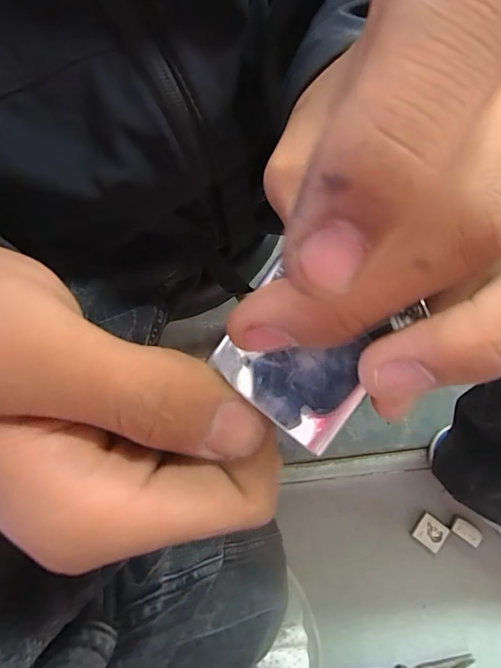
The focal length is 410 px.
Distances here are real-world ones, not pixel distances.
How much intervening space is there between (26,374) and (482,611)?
0.666m

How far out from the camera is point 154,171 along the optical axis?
0.653ft

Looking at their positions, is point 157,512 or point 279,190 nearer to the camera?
point 157,512

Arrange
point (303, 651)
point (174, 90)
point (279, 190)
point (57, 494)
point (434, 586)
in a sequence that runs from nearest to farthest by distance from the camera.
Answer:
point (57, 494)
point (279, 190)
point (174, 90)
point (303, 651)
point (434, 586)

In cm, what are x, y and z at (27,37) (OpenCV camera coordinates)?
(-8.7, -11.7, 15.9)

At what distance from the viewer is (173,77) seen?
0.592 feet

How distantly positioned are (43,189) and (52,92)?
0.129ft

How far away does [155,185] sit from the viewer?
0.669 feet

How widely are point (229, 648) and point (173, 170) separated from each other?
348mm

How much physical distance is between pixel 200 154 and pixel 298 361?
150 millimetres

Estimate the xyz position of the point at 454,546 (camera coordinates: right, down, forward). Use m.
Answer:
(0.271, 0.282, 0.550)

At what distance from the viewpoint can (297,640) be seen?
19.22 inches

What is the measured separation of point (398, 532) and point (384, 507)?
0.110ft

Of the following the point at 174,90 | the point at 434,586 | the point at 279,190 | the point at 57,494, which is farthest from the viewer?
the point at 434,586

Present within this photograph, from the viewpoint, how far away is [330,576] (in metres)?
0.549

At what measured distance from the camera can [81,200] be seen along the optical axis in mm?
190

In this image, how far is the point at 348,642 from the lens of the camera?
526 mm

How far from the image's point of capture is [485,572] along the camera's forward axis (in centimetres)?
54.3

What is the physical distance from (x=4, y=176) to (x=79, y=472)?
14.3cm

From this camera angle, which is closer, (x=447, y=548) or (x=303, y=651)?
(x=303, y=651)

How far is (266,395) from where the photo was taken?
0.095 metres

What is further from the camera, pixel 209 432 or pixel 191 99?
pixel 191 99

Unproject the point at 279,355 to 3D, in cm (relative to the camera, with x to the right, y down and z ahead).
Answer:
(0.7, 0.5, 9.5)
